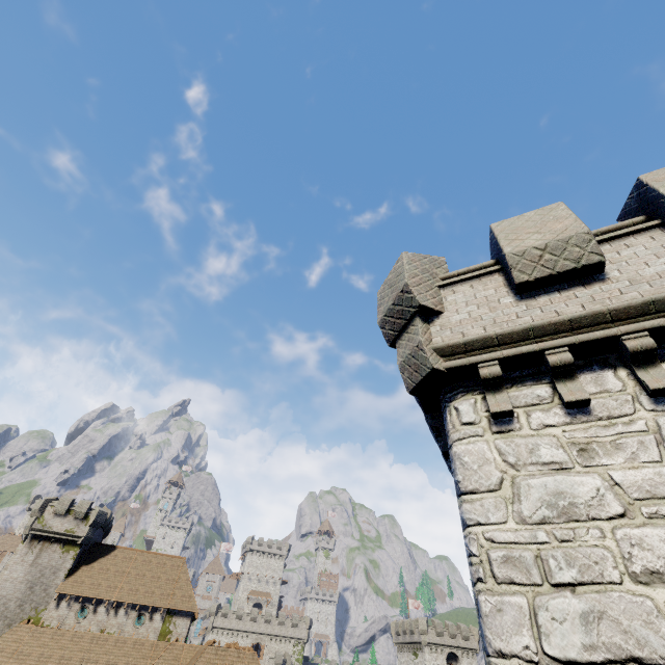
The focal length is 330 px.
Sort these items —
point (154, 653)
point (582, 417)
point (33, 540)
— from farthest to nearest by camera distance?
point (33, 540), point (154, 653), point (582, 417)

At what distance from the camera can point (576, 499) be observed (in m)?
4.14

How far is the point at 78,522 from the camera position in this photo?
4088 cm

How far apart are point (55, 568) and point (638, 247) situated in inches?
2232

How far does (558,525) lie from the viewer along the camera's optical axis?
13.3 ft

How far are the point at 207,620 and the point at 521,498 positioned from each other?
3809 inches

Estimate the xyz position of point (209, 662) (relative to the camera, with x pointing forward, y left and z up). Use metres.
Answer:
(27.92, 10.34, -27.70)

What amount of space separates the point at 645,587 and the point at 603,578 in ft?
1.14

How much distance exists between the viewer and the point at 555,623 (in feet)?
11.5

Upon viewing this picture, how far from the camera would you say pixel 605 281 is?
5527mm

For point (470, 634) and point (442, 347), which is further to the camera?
point (470, 634)

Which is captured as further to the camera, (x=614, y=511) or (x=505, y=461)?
(x=505, y=461)

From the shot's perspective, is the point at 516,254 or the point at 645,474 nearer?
the point at 645,474

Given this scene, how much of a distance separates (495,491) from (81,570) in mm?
53823

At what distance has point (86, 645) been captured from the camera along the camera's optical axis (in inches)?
1330

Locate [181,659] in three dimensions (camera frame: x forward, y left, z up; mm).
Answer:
(33344, 15161, -32771)

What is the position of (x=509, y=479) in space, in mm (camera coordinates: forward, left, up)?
(4586, -2443, -2028)

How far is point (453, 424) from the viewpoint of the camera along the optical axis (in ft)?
18.2

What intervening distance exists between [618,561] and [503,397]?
2.25 m

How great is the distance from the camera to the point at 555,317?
539 cm

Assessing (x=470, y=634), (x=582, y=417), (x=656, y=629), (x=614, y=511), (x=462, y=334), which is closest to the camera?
(x=656, y=629)

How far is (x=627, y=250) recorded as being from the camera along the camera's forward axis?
5.75 meters

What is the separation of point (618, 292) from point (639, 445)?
2403 millimetres
